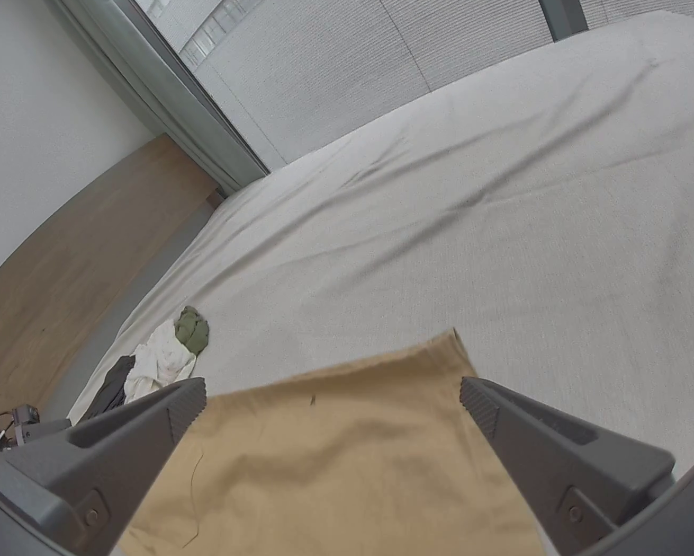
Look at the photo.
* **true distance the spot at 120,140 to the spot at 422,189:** 131.8 centimetres
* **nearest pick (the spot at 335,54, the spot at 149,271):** the spot at 335,54
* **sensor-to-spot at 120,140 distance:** 89.3 centimetres
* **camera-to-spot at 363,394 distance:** 22.3 centimetres
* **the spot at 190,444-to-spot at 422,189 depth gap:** 12.4 centimetres
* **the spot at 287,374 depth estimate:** 29.1 centimetres
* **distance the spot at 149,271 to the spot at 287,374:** 96.2 centimetres
